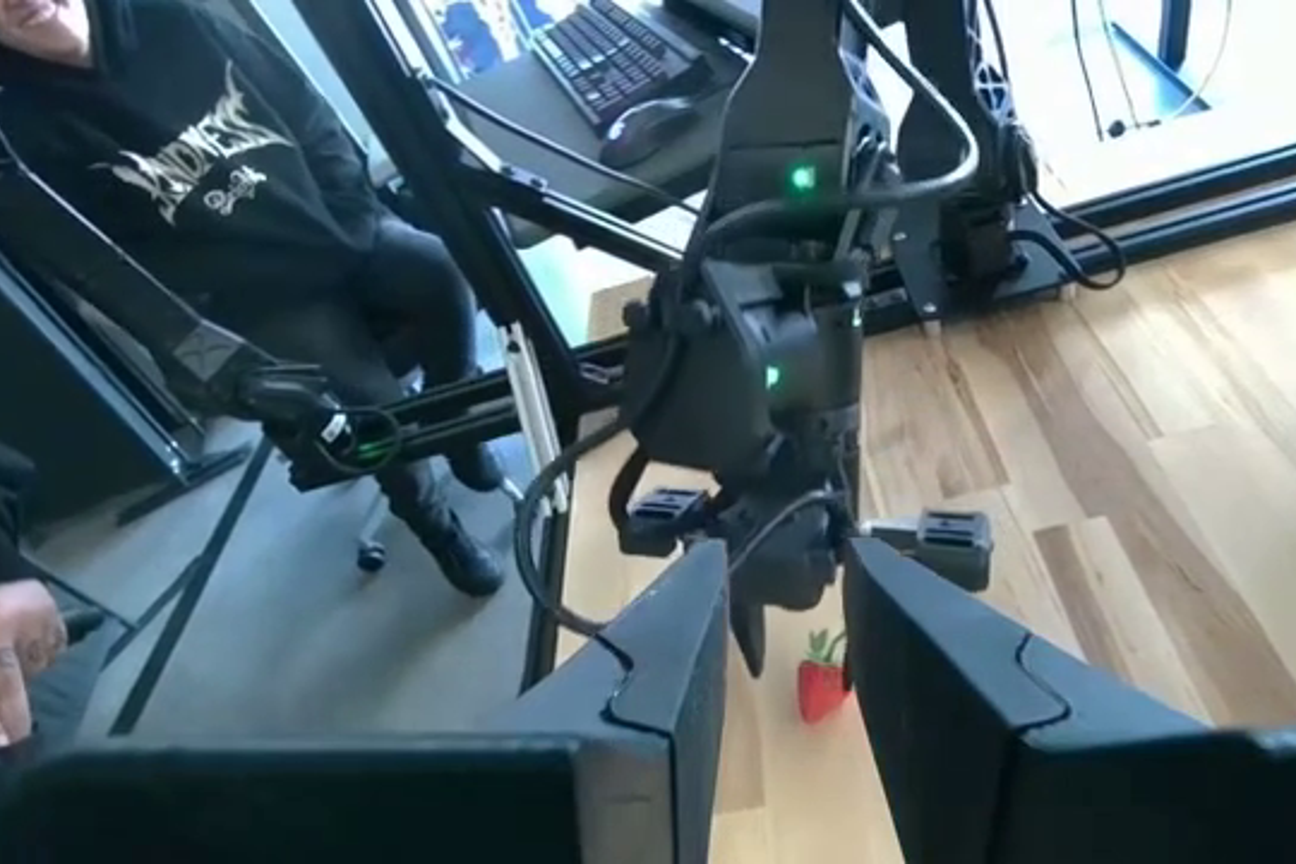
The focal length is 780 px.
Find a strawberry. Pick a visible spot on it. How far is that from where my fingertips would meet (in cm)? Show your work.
Where the fingertips would meet: at (798, 564), depth ~ 10.9 cm
Strawberry: at (822, 670), depth ~ 42.9 cm
Ahead = object depth - fingertip depth = 42.9 - 10.9 = 32.0 cm
Right of the fingertips ~ 4.4 cm
Down from the fingertips ~ 11.4 cm
Total distance = sqrt(ahead**2 + right**2 + down**2) = sqrt(32.0**2 + 4.4**2 + 11.4**2) = 34.3 cm
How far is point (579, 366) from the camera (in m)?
0.664
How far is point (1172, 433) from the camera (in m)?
0.491
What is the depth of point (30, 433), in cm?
219.5
